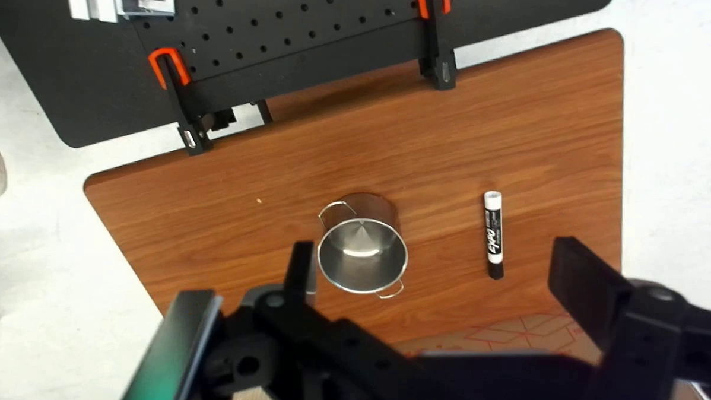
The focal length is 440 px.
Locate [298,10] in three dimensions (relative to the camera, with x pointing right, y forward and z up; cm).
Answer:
(-5.5, 42.3, 18.3)

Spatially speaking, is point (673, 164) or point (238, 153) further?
point (673, 164)

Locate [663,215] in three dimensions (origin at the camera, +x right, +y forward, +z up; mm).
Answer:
(970, 1362, -50)

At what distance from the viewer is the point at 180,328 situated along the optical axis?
9.9 cm

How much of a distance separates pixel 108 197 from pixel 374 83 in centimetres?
32.9

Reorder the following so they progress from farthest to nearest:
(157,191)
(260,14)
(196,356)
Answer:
1. (157,191)
2. (260,14)
3. (196,356)

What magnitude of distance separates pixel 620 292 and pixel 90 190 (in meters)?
0.532

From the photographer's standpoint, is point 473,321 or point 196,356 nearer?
point 196,356

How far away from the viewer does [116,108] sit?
0.473 m

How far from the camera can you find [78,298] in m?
1.554

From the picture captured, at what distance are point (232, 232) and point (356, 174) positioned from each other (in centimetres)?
16.9

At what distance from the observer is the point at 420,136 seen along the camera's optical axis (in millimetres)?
474

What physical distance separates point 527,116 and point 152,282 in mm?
496

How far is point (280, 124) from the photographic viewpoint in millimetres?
475

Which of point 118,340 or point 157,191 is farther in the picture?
point 118,340

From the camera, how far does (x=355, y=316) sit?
0.591 meters

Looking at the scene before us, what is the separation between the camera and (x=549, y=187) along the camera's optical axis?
0.503m

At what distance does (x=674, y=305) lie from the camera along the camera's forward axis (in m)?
0.103

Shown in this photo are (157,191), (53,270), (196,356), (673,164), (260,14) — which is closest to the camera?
(196,356)

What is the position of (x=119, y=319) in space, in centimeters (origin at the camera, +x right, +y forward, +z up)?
(-86.5, 160.1, -43.9)

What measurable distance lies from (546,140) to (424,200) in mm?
149

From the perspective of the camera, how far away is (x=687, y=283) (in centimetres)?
148.4

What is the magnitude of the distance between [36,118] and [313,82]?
3.901 ft
